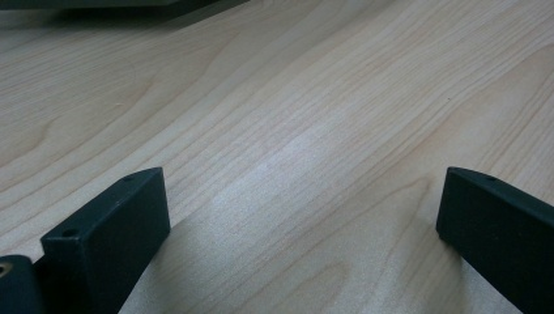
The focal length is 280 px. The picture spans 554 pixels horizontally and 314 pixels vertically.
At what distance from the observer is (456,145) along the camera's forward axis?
11.2cm

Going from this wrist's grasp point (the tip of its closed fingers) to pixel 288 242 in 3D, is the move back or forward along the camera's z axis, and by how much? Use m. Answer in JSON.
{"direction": "back", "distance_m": 0.024}

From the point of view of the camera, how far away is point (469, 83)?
0.136 m

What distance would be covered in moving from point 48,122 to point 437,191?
6.22 inches

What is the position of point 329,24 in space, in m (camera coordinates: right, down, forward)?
(0.031, -0.079, 0.168)

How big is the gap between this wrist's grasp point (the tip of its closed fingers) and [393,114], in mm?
50

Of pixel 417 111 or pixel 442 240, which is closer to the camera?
pixel 442 240

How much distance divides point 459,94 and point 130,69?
6.28 inches

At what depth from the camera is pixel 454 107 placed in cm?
12.6

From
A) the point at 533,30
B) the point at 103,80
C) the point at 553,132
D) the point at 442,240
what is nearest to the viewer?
the point at 442,240

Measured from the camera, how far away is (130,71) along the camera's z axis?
14.1 centimetres

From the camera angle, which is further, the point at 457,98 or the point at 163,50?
the point at 163,50

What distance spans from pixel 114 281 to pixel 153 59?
0.120 metres

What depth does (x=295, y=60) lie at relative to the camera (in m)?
0.147

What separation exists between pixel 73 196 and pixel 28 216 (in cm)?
1.4

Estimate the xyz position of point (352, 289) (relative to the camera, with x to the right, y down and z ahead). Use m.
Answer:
(0.021, 0.038, 0.080)

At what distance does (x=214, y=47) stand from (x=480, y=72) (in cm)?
13.7

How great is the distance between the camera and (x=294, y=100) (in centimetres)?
12.9

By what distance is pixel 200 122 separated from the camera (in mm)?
121

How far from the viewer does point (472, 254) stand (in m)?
0.071

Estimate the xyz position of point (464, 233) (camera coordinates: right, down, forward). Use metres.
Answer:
(0.049, 0.020, 0.073)

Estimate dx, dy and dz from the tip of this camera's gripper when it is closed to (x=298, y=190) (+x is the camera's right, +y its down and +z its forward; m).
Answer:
(-0.002, 0.004, -0.013)

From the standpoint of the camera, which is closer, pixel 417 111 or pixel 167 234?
pixel 167 234

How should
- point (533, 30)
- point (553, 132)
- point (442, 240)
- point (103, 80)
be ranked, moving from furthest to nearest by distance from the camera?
point (533, 30)
point (103, 80)
point (553, 132)
point (442, 240)

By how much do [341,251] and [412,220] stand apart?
0.027 metres

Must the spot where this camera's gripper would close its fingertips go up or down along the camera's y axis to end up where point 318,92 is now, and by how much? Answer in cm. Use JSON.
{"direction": "up", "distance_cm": 3.8}

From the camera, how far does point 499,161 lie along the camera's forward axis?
0.107 m
